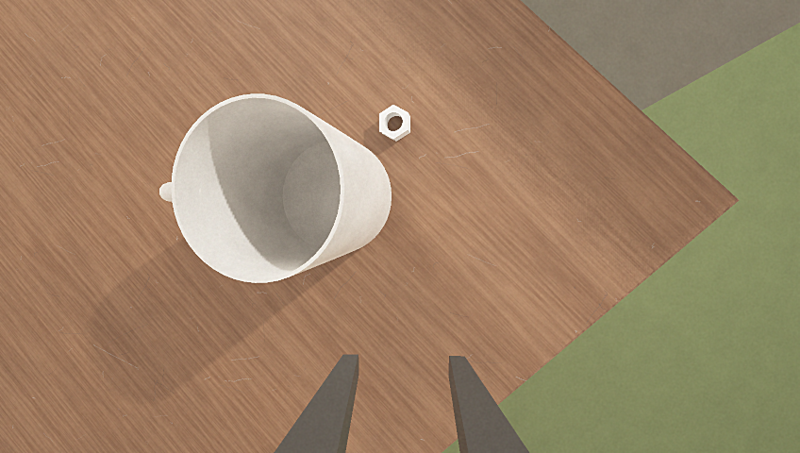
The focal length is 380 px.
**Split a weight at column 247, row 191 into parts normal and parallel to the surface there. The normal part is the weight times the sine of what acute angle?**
0 degrees

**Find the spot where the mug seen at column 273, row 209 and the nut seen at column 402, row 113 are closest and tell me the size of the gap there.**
1.4 centimetres

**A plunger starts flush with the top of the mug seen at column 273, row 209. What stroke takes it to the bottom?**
10.2 centimetres

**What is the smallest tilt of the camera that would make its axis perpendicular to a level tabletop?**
10 degrees

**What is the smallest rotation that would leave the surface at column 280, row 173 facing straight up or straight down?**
89 degrees

